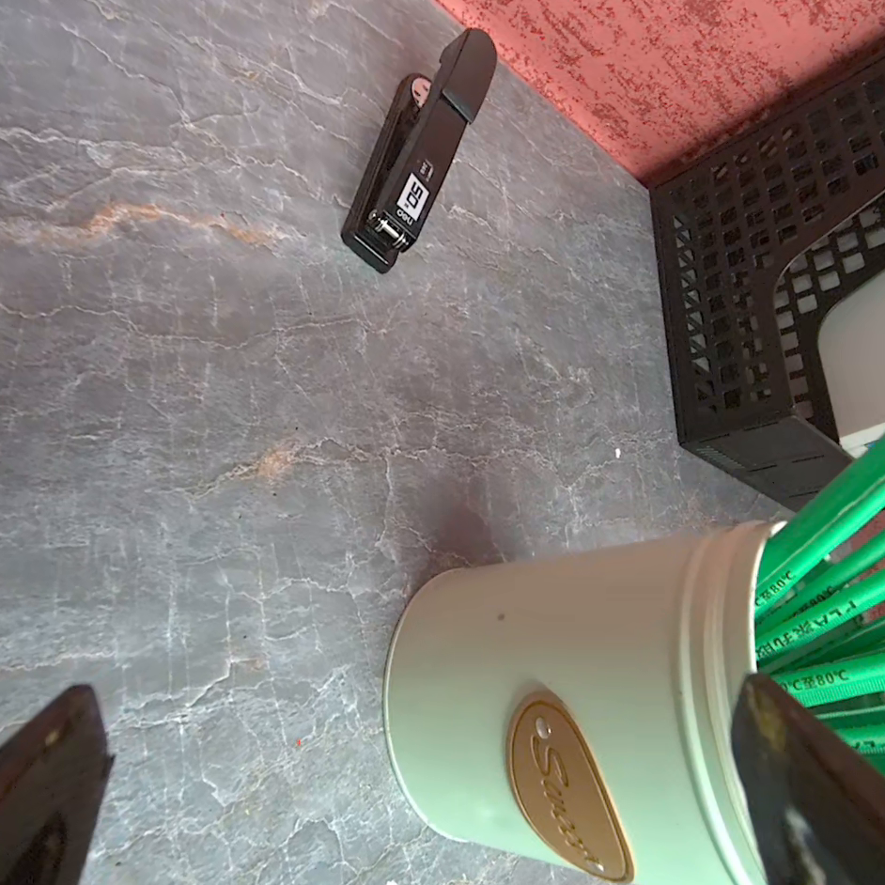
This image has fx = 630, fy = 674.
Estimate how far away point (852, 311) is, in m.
0.532
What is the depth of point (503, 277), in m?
0.420
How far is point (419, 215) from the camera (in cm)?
32.5
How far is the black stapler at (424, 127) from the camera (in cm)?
36.0
